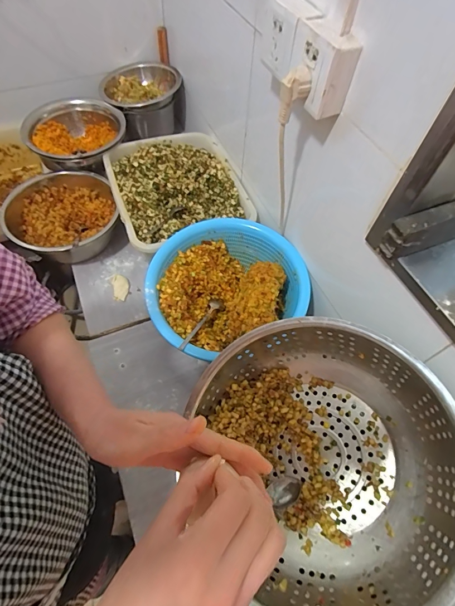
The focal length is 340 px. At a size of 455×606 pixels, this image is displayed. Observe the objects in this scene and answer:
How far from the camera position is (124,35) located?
1079 mm

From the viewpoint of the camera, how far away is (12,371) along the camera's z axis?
0.32 m

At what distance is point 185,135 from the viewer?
37.99 inches

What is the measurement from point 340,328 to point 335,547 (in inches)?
12.88

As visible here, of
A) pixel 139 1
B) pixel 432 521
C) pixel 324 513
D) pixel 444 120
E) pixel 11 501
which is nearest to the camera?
pixel 11 501

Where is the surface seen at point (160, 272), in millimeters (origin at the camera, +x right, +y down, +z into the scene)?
(-140, -64, 713)

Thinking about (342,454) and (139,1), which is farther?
(139,1)

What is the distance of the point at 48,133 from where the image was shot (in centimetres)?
98.2

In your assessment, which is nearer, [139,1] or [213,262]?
[213,262]

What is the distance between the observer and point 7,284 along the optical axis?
34.9 centimetres

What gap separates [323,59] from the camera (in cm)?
41.7

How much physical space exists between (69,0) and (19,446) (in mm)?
1299

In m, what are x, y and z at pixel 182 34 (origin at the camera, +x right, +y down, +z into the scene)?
(-0.137, -0.817, 1.029)

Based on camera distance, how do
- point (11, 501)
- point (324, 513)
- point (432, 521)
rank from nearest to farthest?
point (11, 501) < point (432, 521) < point (324, 513)

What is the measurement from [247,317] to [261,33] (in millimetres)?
506

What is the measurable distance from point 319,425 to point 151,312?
14.39 inches

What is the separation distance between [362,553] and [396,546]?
0.164 feet

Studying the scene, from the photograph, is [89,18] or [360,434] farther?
[89,18]

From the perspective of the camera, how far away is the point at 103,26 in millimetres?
1069

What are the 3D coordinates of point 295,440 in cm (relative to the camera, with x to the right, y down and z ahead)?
(11.6, 23.5, 57.7)

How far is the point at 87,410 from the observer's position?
0.31 meters

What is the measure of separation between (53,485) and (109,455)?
14.3 cm

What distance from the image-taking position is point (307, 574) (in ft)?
1.61
